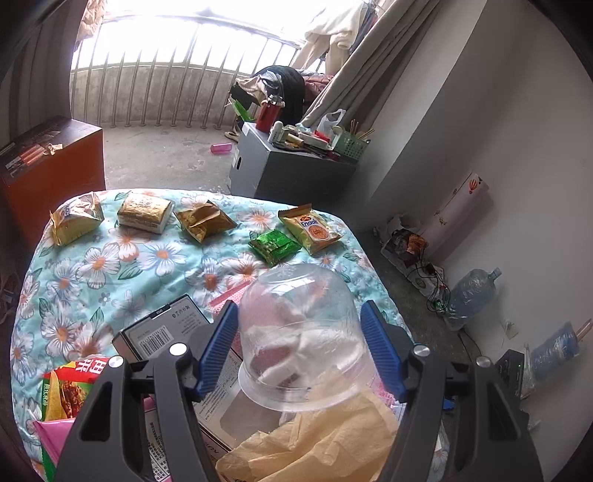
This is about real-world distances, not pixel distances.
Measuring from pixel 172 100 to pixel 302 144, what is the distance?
55.24 inches

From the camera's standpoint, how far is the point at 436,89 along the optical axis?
0.79 metres

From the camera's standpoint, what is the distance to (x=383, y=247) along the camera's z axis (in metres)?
1.38

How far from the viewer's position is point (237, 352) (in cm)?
18.1

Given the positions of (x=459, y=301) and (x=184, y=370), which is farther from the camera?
(x=459, y=301)

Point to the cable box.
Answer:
(162,333)

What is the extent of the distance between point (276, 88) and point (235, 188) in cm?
64.6

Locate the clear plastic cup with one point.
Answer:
[298,333]

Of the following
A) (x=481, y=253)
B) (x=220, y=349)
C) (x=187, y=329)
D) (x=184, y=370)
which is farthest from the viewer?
(x=481, y=253)

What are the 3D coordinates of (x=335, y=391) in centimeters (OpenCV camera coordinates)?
(1.8, 6.8, 9.3)

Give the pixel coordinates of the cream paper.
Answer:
(318, 445)

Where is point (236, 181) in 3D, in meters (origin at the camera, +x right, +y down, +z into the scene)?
(-0.321, -0.361, 1.140)

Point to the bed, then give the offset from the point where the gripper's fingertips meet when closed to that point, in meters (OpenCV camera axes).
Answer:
[111, 267], offset (-0.222, -0.013, 0.074)

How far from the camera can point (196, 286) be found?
24.7 cm

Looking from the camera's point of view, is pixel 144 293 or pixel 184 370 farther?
pixel 144 293

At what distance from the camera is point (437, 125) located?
97.8 centimetres

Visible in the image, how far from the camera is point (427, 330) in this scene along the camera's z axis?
1093mm

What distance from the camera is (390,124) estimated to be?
3.503 ft

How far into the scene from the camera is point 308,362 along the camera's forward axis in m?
0.09

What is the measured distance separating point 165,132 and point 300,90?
3.721 ft

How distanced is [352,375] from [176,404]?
81mm
